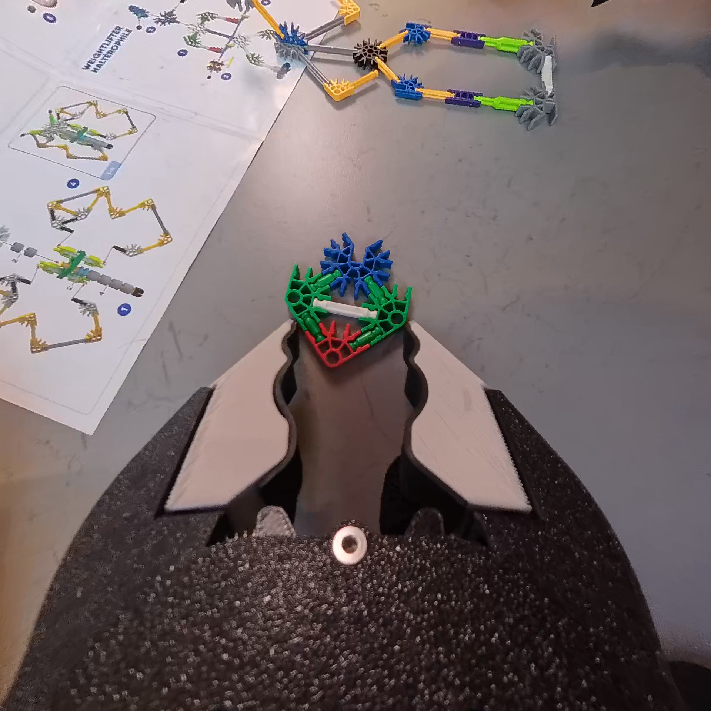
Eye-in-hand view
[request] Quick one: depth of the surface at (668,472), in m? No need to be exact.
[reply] About 0.14 m.
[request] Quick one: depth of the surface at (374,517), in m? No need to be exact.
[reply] About 0.13 m.
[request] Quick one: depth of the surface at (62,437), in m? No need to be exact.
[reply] About 0.14 m.
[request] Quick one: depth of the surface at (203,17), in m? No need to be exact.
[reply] About 0.21 m.
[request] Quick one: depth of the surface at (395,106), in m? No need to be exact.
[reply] About 0.19 m.
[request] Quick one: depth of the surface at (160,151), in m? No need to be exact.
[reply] About 0.18 m.
